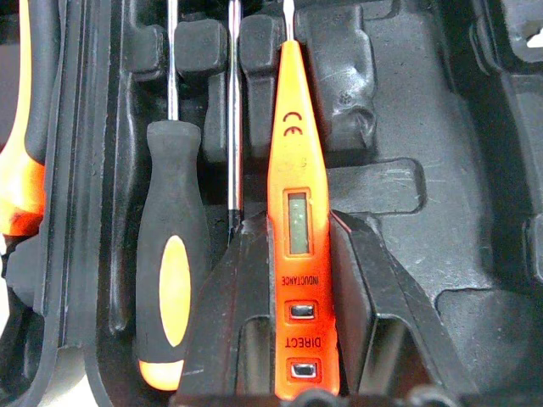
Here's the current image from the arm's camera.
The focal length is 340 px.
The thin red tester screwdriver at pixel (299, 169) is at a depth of 3.5in.
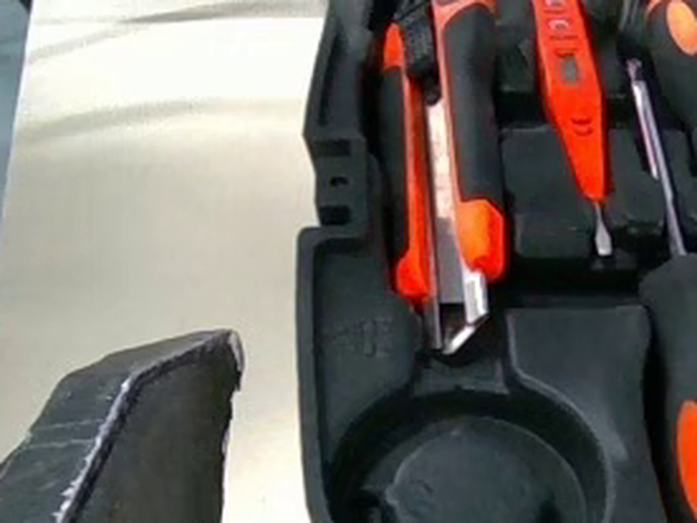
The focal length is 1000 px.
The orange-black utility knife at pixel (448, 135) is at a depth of 10.7in.
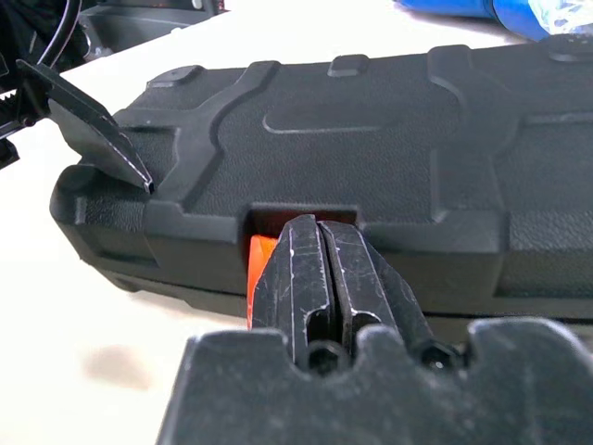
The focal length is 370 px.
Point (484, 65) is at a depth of 6.2in.
